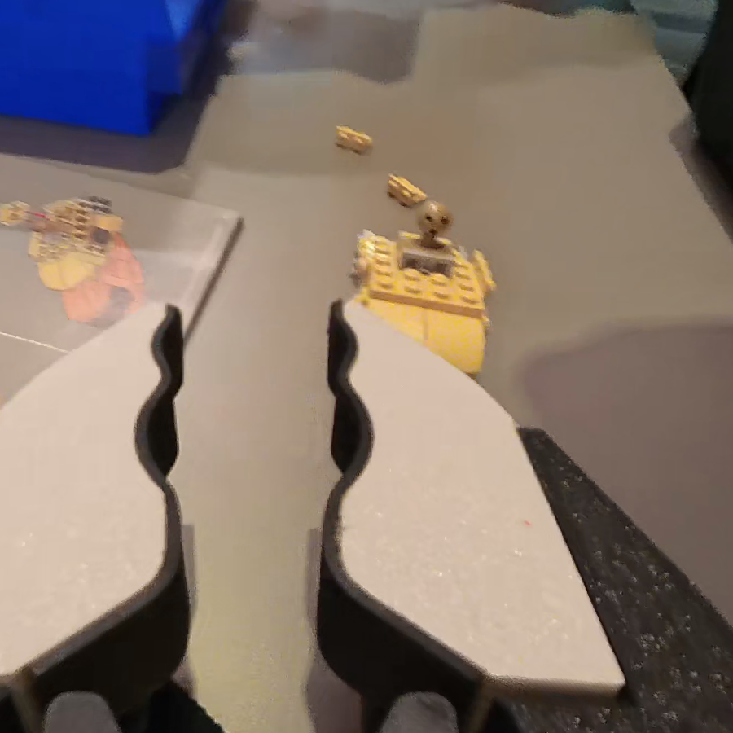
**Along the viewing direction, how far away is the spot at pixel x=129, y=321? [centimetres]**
I'd estimate 11.1 cm.

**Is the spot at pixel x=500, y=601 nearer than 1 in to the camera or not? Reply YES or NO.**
NO

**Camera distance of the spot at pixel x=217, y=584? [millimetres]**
It's about 173 mm away.

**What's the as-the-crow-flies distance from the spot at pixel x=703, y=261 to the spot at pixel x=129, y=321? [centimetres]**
Roughly 27.6 cm.

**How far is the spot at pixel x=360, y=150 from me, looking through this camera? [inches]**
12.6 in or so.

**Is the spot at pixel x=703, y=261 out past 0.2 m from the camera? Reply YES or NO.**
YES

